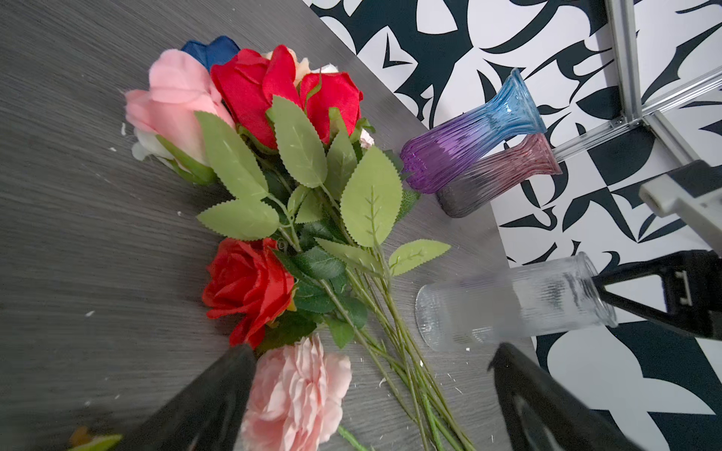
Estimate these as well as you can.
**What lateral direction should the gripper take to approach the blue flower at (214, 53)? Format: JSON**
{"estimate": "left"}

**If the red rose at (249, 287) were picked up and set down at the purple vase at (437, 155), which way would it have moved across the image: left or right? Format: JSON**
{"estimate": "right"}

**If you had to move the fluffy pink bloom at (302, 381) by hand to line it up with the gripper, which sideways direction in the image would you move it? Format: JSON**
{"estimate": "right"}

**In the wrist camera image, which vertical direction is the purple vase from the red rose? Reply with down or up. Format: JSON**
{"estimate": "up"}

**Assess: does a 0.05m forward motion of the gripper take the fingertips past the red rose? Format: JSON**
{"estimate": false}

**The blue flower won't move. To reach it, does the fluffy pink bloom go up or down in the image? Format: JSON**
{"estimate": "up"}

